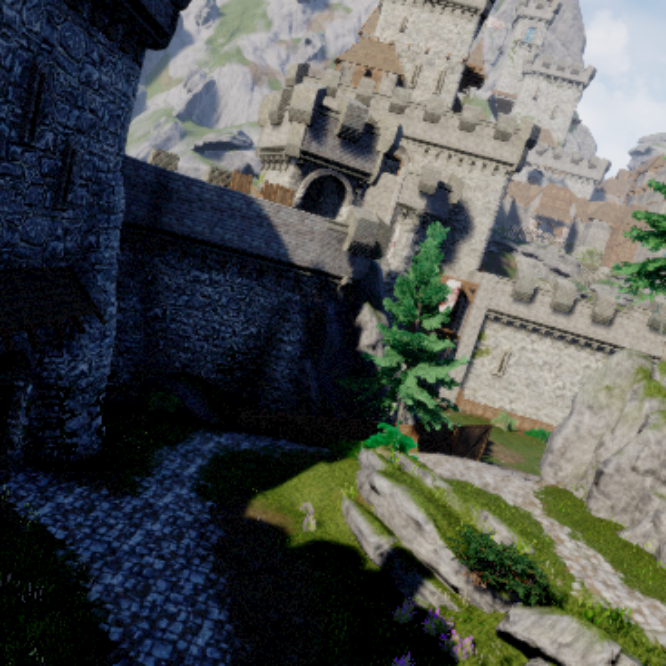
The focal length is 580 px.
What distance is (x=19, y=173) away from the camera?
44.6ft

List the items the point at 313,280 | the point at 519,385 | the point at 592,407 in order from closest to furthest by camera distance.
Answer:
the point at 592,407, the point at 313,280, the point at 519,385

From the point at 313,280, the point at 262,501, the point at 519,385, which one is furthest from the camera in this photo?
the point at 519,385

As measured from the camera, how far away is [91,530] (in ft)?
50.5

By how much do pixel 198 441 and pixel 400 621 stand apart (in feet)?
38.4

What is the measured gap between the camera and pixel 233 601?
14337mm

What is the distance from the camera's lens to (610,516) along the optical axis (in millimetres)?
21852

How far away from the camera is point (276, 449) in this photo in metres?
24.9

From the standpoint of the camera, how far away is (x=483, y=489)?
2160cm

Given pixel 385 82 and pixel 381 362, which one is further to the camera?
pixel 385 82

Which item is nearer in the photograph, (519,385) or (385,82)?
(519,385)

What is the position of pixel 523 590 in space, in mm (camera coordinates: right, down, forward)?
(4480, 6180, 14336)

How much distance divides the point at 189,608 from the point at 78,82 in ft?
45.4

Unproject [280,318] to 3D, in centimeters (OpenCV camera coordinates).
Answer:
(-283, -73, 2964)

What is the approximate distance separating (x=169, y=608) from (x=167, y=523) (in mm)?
3791

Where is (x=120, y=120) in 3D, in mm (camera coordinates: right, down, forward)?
(-6864, -6798, 18111)

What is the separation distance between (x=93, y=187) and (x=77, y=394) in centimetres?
676

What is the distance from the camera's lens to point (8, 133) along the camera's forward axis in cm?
1278

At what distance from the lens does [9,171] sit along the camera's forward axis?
13227mm

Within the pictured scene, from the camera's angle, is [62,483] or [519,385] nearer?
[62,483]

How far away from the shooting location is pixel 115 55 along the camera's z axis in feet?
54.5

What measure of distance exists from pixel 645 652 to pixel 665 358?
16.8 metres

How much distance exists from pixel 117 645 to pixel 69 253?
36.5 ft
